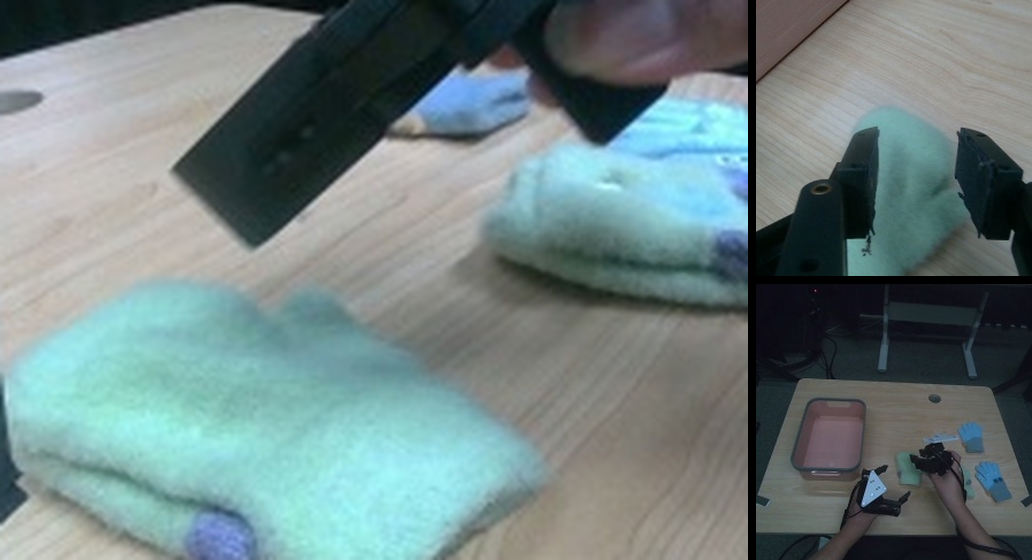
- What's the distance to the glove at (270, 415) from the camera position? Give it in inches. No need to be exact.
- 7 inches
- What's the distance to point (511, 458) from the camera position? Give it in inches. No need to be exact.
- 7 inches
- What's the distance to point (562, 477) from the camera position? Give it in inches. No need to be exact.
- 7 inches
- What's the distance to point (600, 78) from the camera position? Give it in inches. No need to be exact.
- 6 inches
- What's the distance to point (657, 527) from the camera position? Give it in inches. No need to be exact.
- 7 inches
